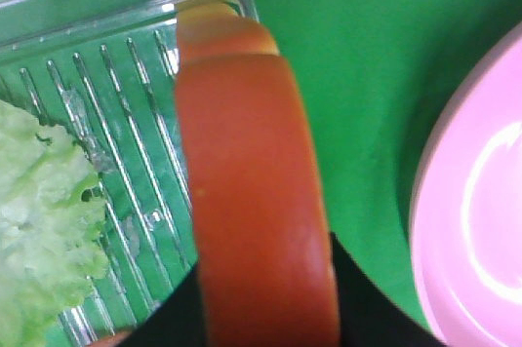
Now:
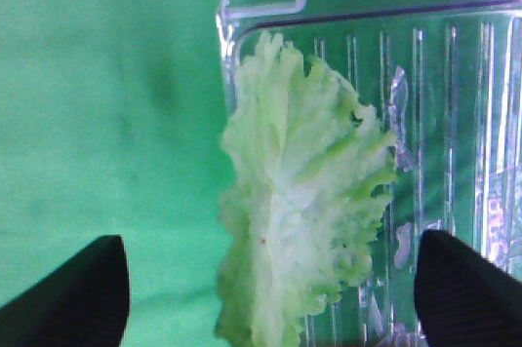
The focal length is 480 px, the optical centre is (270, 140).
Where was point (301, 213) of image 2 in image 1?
[20, 226]
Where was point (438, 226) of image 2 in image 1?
[156, 214]
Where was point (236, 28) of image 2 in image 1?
out of view
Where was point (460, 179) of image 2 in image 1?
[159, 171]
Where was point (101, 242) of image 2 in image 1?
on the gripper
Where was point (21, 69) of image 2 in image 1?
out of view
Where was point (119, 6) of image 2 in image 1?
out of view
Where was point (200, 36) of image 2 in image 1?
out of view
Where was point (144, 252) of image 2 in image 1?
out of view
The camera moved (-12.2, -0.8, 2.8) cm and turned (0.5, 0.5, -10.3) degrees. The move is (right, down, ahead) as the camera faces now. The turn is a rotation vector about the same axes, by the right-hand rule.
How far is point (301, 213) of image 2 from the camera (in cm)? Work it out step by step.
In image 1: (20, 226)
Lens distortion: small
Without the rotation = (20, 226) rotated by (-0.5, -0.5, 10.3) degrees = (3, 184)
Parallax in x = 3 - 301 = -298 px
Pixels from centre = 3 - 270 = -267 px
Depth = (focal length * move right - pixels from centre * move ahead) / parallax = (480 * (-12.2) - (-267) * 2.8) / (-298) = (-5856 - (-747.6)) / (-298) = -5108.4 / (-298) = 17.1 cm
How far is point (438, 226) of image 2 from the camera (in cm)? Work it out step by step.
In image 1: (156, 214)
Lens distortion: small
Without the rotation = (156, 214) rotated by (-0.5, -0.5, 10.3) degrees = (140, 196)
Parallax in x = 140 - 438 = -298 px
Pixels from centre = 140 - 270 = -130 px
Depth = (focal length * move right - pixels from centre * move ahead) / parallax = (480 * (-12.2) - (-130) * 2.8) / (-298) = (-5856 - (-364)) / (-298) = -5492 / (-298) = 18.4 cm
